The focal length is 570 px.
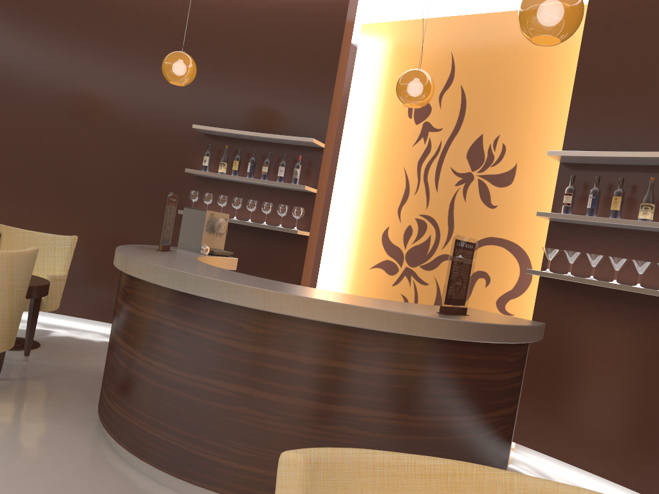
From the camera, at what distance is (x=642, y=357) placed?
12.3 feet

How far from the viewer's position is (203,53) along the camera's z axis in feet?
19.5

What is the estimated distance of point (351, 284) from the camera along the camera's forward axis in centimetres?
614

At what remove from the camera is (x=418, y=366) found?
2.76 meters

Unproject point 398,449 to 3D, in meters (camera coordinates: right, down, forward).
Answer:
(0.33, 0.98, 2.75)

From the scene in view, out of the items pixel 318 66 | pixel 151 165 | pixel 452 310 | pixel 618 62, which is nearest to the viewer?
pixel 452 310

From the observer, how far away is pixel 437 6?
18.9 feet

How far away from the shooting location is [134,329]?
3.12 metres

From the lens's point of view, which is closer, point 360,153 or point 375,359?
point 375,359

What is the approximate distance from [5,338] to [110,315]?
8.46 feet

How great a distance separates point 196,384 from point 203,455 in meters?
0.34

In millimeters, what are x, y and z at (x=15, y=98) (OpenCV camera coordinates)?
(-3295, -1558, 5995)

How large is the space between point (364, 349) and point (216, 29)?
446 cm

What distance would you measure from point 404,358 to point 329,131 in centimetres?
331

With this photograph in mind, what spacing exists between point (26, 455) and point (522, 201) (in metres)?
4.28

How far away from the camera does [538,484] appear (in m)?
1.10

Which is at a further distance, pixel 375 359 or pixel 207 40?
pixel 207 40

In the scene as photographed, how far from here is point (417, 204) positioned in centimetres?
578

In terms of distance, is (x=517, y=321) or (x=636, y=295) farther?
(x=636, y=295)

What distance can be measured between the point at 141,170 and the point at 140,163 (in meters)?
0.08

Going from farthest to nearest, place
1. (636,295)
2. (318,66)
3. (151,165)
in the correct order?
(151,165)
(318,66)
(636,295)

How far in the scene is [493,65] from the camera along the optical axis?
17.9 ft

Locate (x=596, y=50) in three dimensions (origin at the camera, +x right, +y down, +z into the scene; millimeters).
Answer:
(1967, -1450, 4209)
